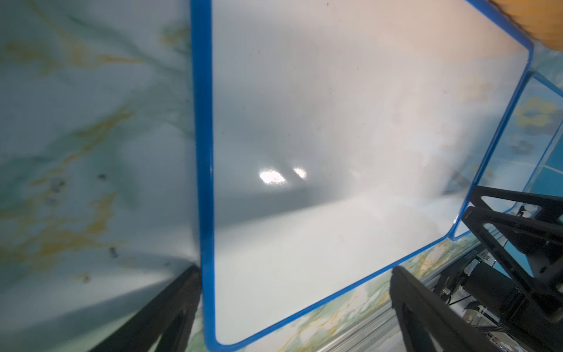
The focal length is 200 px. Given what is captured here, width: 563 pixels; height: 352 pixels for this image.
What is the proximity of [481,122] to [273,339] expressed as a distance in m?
0.247

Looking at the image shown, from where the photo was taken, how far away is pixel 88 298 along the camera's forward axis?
0.236 feet

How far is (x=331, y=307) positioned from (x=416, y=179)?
0.411 feet

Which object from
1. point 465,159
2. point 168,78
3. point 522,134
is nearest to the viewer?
point 168,78

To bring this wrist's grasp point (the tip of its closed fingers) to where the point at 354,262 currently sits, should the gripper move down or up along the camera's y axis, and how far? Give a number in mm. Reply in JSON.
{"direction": "down", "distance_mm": 24}

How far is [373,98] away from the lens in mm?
105

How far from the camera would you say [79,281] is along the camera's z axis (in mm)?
69

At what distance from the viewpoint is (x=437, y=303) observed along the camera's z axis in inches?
2.76

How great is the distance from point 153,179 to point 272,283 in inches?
3.54

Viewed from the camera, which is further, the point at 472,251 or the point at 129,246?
the point at 472,251

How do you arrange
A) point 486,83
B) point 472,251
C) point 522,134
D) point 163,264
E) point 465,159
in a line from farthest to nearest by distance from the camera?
1. point 472,251
2. point 522,134
3. point 465,159
4. point 486,83
5. point 163,264

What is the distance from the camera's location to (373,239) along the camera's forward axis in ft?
0.532

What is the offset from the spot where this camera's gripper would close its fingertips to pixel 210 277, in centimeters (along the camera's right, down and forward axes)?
(-3.9, 0.1, 0.0)

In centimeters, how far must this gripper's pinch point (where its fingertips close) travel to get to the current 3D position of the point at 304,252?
3.1

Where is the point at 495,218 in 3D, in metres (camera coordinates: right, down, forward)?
(0.175, 0.043, 0.169)

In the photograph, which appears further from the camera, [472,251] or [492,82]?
[472,251]

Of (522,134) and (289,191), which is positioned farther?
(522,134)

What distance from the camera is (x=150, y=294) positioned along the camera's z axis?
0.274ft

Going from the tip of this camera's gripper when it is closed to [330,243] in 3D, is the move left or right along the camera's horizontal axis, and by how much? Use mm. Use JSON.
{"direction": "right", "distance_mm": 27}

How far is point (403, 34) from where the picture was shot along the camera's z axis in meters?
0.099

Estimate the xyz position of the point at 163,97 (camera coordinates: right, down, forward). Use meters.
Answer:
(-0.040, -0.020, 0.062)

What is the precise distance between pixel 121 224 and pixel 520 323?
0.505 m

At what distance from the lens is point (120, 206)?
0.067 meters

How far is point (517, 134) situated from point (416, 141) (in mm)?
229

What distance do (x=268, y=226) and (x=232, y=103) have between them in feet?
0.195

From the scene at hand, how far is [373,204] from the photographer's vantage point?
0.142m

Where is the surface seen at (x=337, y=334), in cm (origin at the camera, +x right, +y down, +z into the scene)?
(4.8, 16.3, 20.3)
